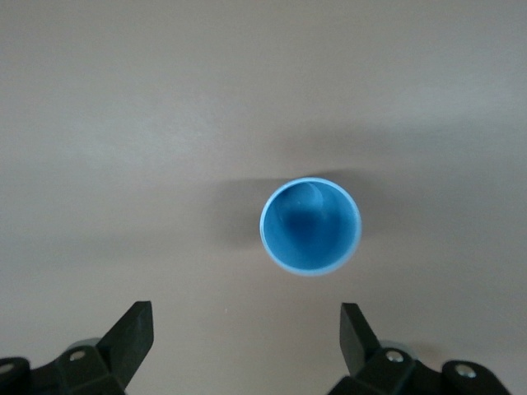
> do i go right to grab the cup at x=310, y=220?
yes
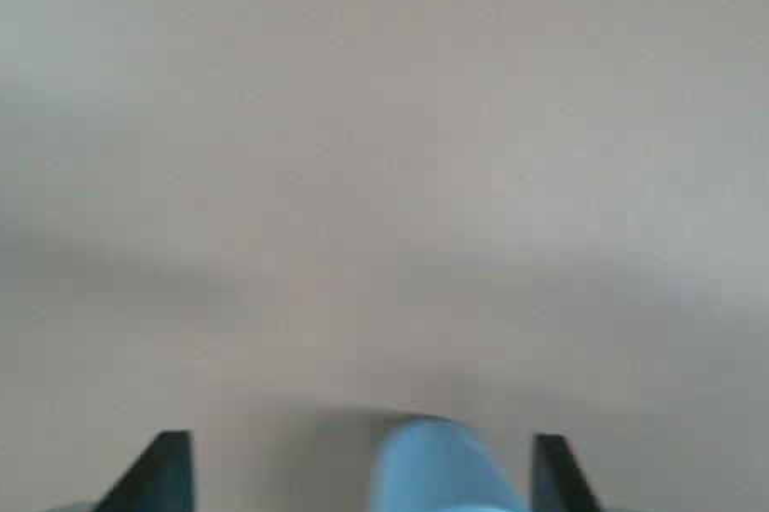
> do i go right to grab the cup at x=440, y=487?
yes
